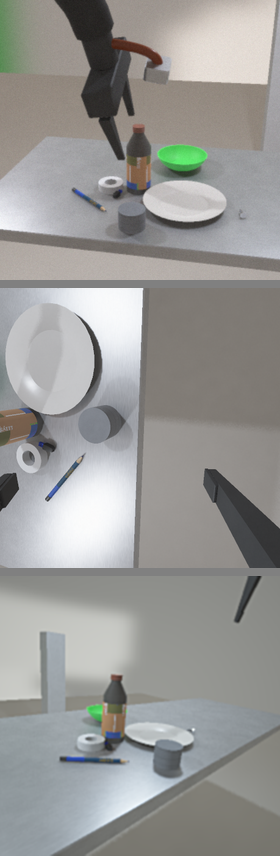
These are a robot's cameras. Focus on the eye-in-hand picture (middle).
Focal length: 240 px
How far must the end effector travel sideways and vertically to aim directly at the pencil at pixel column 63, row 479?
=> Before approaching the pencil at pixel column 63, row 479, the arm must first move 118 mm to the left and 183 mm down.
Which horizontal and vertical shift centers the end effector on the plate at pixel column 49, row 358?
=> To center the plate at pixel column 49, row 358 on the tool axis, the gripper moves 135 mm to the left and 45 mm up.
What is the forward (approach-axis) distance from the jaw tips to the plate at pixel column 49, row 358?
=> For the fingertips to be even with the plate at pixel column 49, row 358, the arm must advance 343 mm.
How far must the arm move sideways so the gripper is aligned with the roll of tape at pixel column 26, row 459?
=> With respect to the gripper tips, the lateral displacement of the roll of tape at pixel column 26, row 459 is 201 mm to the left.
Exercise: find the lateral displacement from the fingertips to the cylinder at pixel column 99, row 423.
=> The left/right gap between the gripper fingers and the cylinder at pixel column 99, row 423 measures 36 mm to the left.
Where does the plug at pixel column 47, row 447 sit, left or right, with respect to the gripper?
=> To reach the plug at pixel column 47, row 447, the hand has to go left.
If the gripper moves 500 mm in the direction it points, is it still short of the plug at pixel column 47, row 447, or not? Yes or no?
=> no
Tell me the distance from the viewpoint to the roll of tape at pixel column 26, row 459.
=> The roll of tape at pixel column 26, row 459 lies at roughly 491 mm from the camera.
